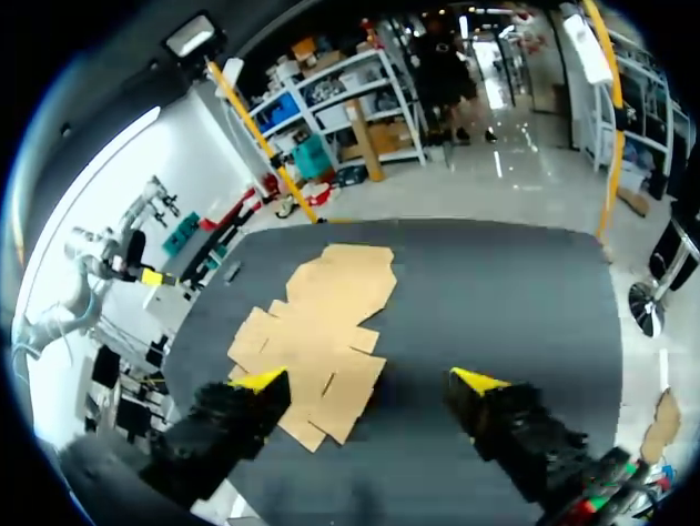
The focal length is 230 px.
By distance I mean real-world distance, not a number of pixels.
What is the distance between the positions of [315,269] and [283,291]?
9.7 centimetres

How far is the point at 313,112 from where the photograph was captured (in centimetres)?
239.5

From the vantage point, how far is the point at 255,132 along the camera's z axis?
3.194ft

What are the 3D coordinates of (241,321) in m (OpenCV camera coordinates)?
(-0.287, 0.146, 0.548)

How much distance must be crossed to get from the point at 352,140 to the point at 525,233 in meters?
2.88

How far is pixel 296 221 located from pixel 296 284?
2.19 metres

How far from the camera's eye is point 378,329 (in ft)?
1.21

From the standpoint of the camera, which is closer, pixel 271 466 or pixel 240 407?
pixel 240 407

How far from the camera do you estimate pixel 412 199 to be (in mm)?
1968

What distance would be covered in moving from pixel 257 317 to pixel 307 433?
312mm

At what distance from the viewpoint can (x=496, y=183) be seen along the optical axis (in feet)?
5.44

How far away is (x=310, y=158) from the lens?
2566mm

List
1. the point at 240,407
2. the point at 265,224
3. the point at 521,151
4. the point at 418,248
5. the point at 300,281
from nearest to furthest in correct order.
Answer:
the point at 240,407 → the point at 418,248 → the point at 300,281 → the point at 521,151 → the point at 265,224

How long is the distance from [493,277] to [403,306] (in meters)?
0.16

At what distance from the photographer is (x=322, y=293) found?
1.578 ft

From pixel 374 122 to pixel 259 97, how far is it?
1810 mm

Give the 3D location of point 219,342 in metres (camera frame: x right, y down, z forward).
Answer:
(-0.363, 0.206, 0.536)

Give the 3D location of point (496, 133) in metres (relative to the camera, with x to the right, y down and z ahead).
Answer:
(1.937, -1.840, 2.355)

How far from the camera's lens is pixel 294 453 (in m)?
0.27

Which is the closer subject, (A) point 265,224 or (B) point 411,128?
(B) point 411,128

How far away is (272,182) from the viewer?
11.242 ft

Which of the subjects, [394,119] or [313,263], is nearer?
[313,263]

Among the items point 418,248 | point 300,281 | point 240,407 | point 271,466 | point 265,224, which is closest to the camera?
point 240,407
